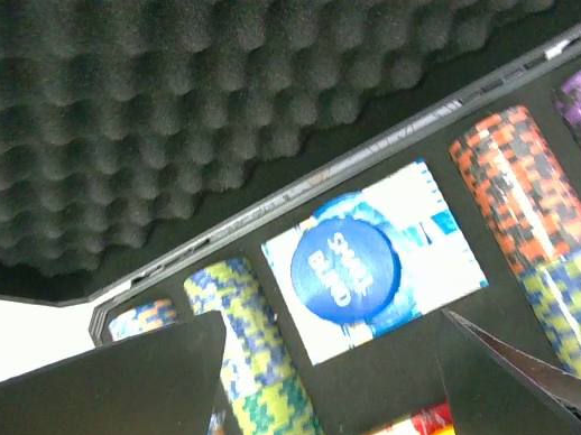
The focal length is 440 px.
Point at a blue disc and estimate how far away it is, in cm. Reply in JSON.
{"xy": [344, 262], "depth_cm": 19.7}
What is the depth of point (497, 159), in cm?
19.1
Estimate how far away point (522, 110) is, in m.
0.192
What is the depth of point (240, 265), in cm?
22.6
